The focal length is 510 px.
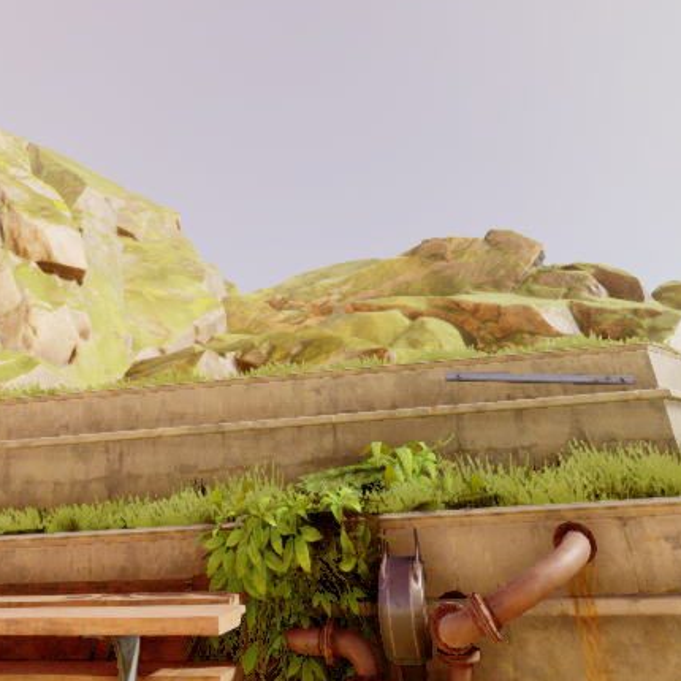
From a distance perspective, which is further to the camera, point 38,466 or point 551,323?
point 551,323

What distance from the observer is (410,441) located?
5760 mm

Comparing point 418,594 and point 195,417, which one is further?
point 195,417

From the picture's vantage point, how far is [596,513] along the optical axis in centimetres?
361

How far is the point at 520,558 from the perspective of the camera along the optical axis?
3.67 meters

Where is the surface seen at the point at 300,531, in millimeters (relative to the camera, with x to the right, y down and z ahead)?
(-311, 1396, 3941)

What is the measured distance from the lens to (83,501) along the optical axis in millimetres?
5842

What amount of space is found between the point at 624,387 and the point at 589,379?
365 mm

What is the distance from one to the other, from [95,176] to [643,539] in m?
22.0

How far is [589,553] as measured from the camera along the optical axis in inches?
133

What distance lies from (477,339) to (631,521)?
10.4 meters

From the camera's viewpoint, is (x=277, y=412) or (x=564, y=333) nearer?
(x=277, y=412)

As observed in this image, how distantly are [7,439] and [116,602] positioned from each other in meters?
3.36

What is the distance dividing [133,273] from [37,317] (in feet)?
22.3

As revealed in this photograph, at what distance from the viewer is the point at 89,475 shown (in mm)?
5917

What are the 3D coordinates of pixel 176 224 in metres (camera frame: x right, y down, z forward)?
(-7.04, -5.05, 21.00)

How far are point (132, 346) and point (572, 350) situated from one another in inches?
476

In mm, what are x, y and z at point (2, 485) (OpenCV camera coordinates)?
(-3954, 1659, 5962)

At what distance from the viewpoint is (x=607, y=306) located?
13817 mm

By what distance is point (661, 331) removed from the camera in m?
12.4

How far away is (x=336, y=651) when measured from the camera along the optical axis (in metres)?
3.55

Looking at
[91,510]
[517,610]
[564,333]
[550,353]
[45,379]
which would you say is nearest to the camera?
[517,610]

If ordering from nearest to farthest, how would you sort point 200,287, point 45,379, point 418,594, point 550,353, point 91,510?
point 418,594 → point 91,510 → point 550,353 → point 45,379 → point 200,287
